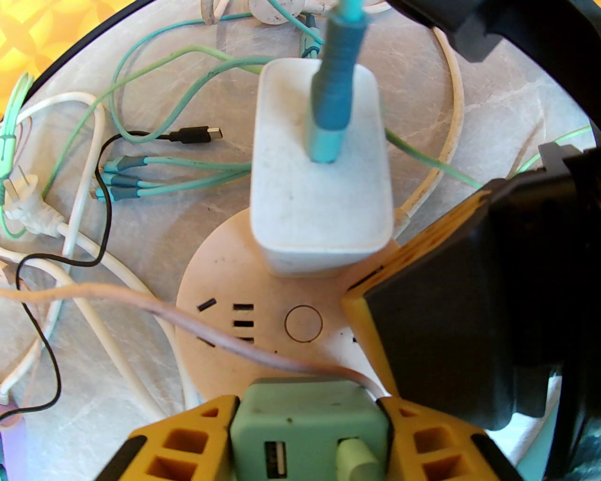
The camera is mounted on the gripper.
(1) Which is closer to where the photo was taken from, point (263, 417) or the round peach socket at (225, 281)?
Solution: point (263, 417)
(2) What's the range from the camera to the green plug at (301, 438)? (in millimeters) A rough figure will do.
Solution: 65 millimetres
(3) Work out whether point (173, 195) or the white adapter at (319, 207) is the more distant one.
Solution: point (173, 195)
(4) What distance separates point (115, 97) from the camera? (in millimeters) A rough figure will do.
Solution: 163 millimetres
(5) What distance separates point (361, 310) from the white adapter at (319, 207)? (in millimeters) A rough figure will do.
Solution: 31 millimetres
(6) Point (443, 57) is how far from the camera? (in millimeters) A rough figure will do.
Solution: 171 millimetres
